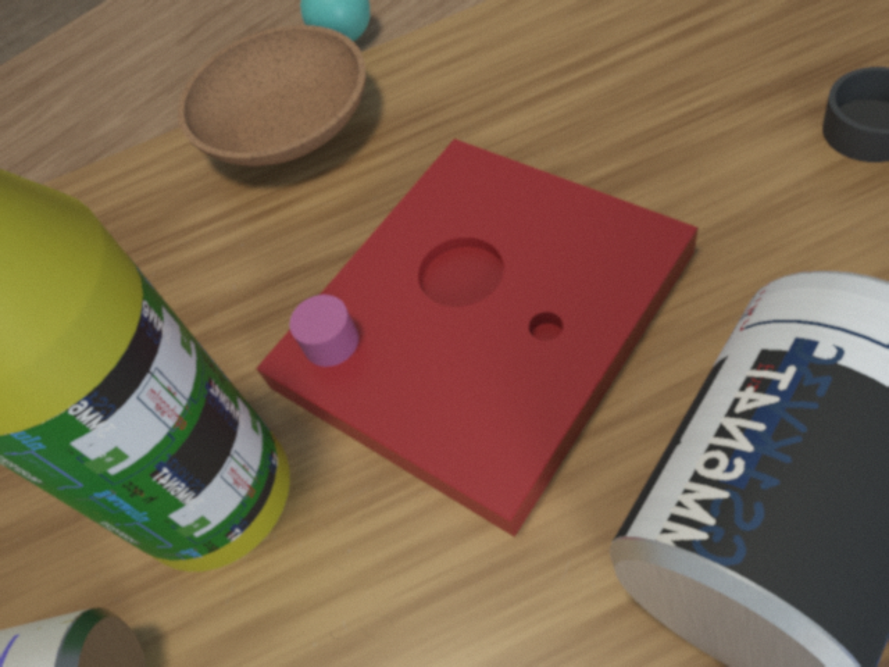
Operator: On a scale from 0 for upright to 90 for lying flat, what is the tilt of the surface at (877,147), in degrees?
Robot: 4 deg
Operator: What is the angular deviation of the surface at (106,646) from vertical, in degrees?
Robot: 0 deg
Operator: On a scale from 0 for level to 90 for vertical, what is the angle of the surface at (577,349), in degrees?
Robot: 0 deg
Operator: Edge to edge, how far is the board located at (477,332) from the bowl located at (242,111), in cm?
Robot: 5.4 cm
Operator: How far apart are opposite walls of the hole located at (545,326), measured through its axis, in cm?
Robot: 1.4 cm
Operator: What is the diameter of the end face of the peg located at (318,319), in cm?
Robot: 2.3 cm
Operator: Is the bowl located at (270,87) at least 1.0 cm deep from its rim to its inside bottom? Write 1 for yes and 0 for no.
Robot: 1
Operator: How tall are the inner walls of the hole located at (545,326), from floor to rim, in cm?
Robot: 0.9 cm
